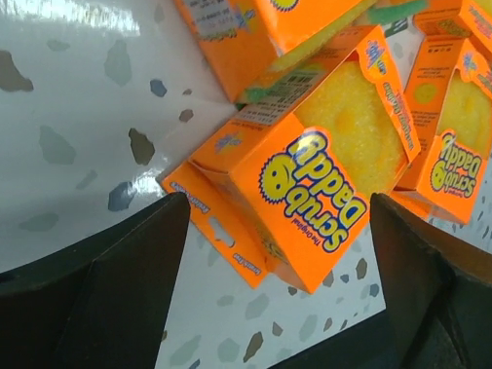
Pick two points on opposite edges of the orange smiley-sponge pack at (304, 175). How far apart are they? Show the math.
Actual size ≈ 15.1 cm
Edges: (220, 251), (400, 90)
Size in pixels = √((400 − 220)² + (251 − 90)²) = 241 px
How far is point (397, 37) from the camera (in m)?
0.31
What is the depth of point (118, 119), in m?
0.18
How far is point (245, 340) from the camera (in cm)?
24.7
